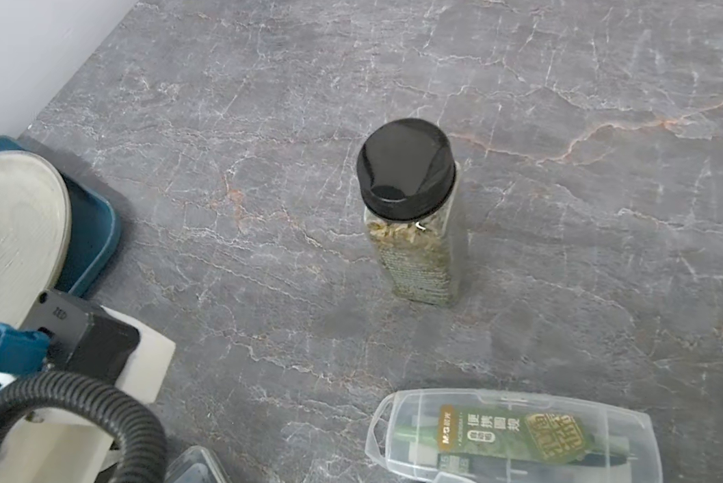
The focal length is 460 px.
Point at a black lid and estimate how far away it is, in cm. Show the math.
Location: (404, 158)
Edge pixels: (396, 121), (416, 219)
Apparent size = sqrt((416 - 396)^2 + (219 - 121)^2) = 100 px
Physical size ≈ 4.2 cm
Depth = focal length * physical size / apparent size = 460 * 4.2 / 100 = 19.3 cm
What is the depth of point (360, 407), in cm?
27.0
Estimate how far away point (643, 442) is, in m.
0.215
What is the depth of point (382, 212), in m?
0.199
